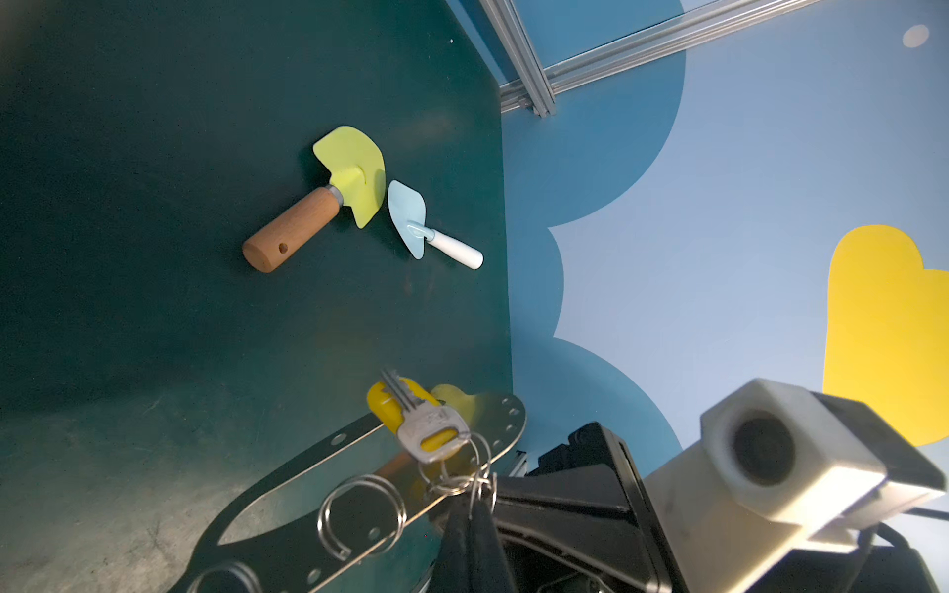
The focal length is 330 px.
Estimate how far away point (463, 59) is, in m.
0.506
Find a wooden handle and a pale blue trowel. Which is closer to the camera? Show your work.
Wooden handle: pixel (278, 239), depth ≈ 22.2 cm
Pale blue trowel: pixel (407, 204), depth ≈ 36.1 cm
Depths: 22.2 < 36.1
Answer: wooden handle
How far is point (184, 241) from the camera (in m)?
0.192
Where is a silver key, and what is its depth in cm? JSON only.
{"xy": [410, 435], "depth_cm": 10.9}
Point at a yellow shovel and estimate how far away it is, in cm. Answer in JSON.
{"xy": [351, 155], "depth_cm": 29.4}
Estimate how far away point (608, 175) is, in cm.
62.5
